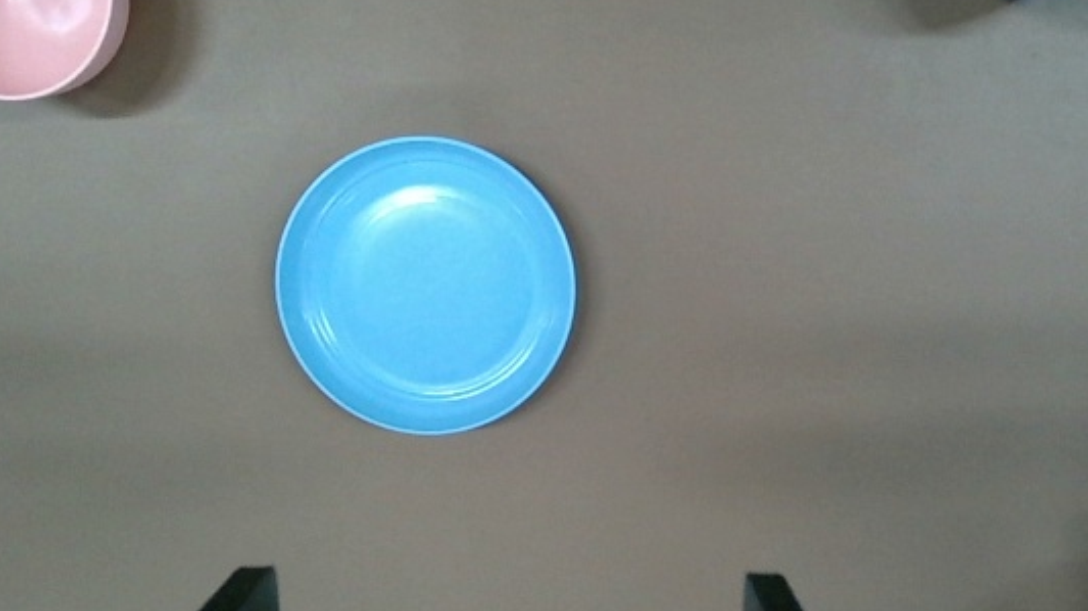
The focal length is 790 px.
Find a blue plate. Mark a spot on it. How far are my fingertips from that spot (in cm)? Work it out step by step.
Where the fingertips would meet: pixel (518, 591), depth ≈ 16.4 cm
Blue plate: pixel (423, 264), depth ≈ 53.3 cm
Forward = object depth − fingertip depth = 53.3 − 16.4 = 36.9 cm
Right of the fingertips ≈ -8.8 cm
Down from the fingertips ≈ -8.6 cm
Distance = √(forward² + right² + down²) = √(36.9² + (-8.8)² + (-8.6)²) = 38.9 cm
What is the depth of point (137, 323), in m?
0.55
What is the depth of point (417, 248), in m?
0.53
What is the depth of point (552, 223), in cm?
51.3
